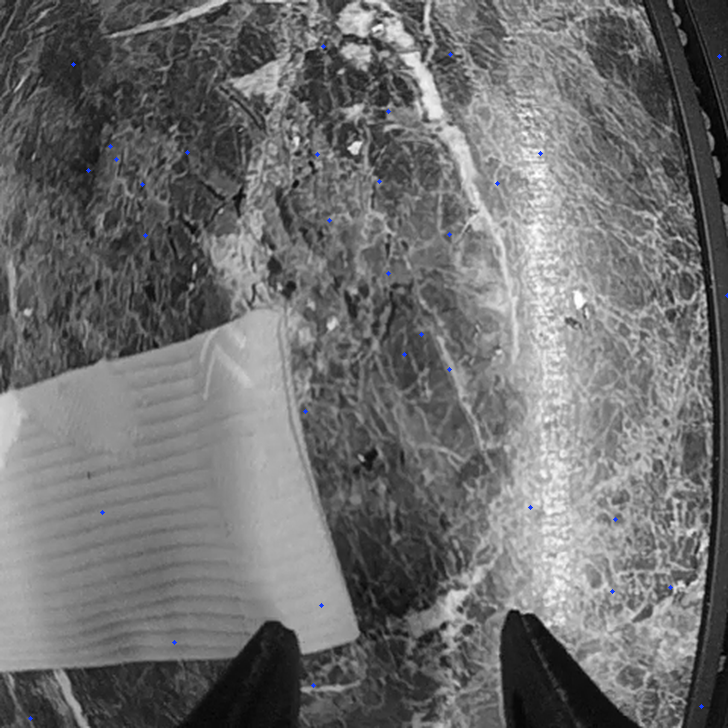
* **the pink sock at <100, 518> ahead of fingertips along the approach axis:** 3.3 cm
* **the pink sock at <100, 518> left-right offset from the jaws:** 8.2 cm left
